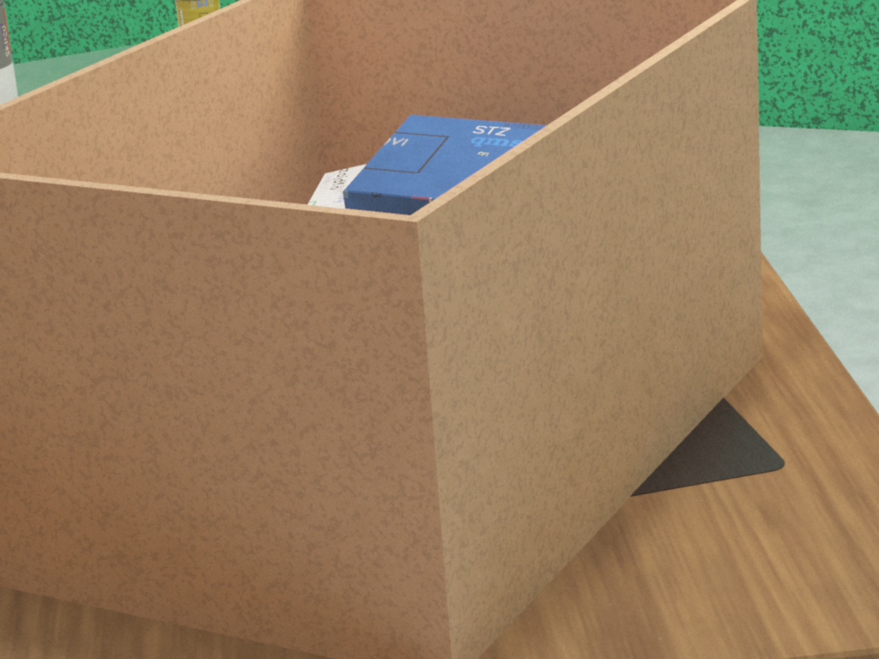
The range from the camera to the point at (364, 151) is 137.3 cm.
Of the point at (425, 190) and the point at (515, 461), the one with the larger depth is the point at (425, 190).
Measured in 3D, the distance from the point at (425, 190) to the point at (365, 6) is 19.3 cm.
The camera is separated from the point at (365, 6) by 133.3 cm.
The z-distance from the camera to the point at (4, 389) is 104.2 cm.
